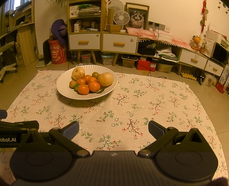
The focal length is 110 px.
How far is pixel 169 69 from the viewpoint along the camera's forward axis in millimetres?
1204

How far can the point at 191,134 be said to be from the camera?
0.06 metres

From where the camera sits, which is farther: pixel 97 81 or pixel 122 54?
pixel 122 54

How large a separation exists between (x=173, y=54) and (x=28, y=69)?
203.4 cm

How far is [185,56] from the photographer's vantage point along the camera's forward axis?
3.273 ft

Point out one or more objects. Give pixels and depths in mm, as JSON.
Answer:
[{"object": "white ribbed plate", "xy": [63, 90], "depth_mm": 311}, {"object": "floral cloth", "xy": [128, 108], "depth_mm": 315}]

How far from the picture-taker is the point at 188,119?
0.942 feet

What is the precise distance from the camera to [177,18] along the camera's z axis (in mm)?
920

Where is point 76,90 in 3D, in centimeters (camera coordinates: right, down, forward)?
(-12.1, -2.1, 33.3)

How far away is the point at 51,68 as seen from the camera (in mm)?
1179

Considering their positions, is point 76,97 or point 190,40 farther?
point 190,40

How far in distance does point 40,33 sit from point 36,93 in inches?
62.22

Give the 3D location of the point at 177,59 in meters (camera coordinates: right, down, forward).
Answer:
(0.743, -0.441, 1.027)

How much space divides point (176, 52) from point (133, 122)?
1.20 meters

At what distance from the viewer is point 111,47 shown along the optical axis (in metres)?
1.07

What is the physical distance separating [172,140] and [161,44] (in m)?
1.26

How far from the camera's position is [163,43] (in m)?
1.03

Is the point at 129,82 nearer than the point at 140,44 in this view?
Yes
